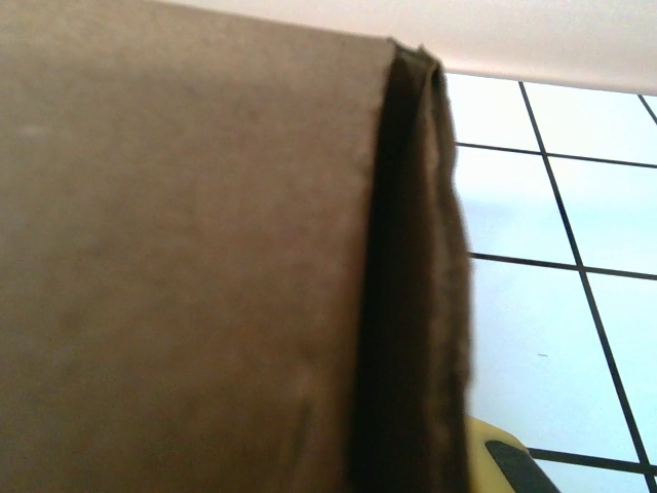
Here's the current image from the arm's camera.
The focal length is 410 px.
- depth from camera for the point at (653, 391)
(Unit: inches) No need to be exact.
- approximately 7 inches
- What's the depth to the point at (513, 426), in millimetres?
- approximately 170 millimetres
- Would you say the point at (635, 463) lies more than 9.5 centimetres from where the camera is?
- yes
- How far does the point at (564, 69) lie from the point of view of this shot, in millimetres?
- approximately 361 millimetres
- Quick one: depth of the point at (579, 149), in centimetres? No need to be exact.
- approximately 29 centimetres
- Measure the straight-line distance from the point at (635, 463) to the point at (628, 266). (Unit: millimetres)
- approximately 109 millimetres
